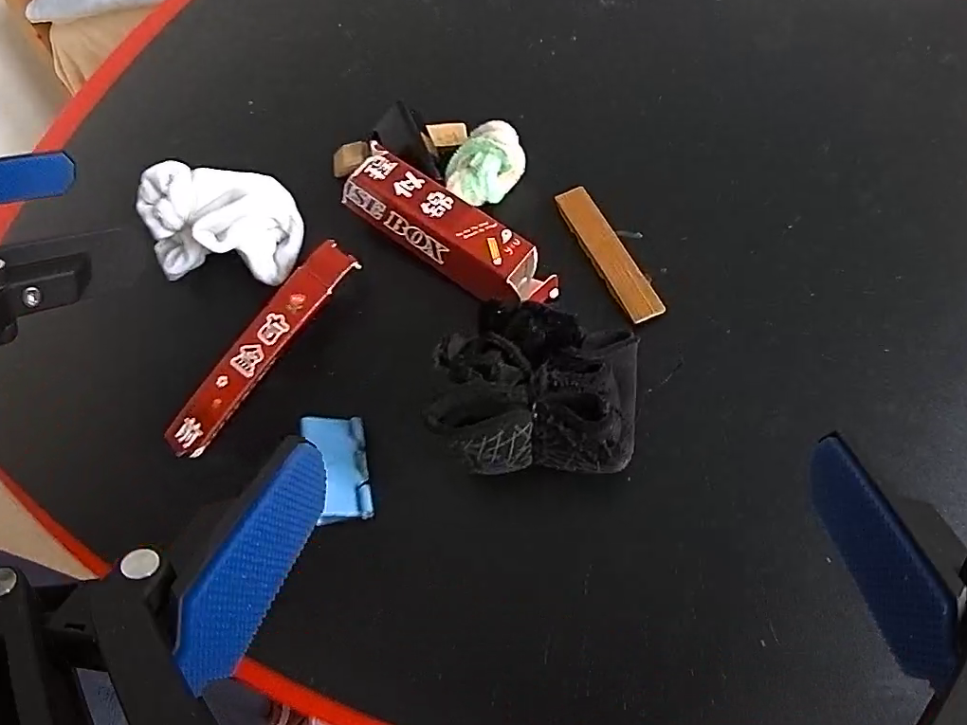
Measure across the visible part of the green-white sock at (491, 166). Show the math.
True size ≈ 2.6 cm
Edge pixels: (462, 144), (515, 184)
Size in the image = √((515 − 462)² + (184 − 144)²) = 66 px
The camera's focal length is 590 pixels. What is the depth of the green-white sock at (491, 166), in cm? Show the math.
Depth = focal length × true size ÷ size in the image = 590 × 2.6 ÷ 66 = 23.2 cm
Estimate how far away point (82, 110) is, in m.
0.303
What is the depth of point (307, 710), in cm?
12.9
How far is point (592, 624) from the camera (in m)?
0.144
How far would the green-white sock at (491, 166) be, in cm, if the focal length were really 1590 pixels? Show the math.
Depth = focal length × true size ÷ size in the image = 1590 × 2.6 ÷ 66 = 62.6 cm
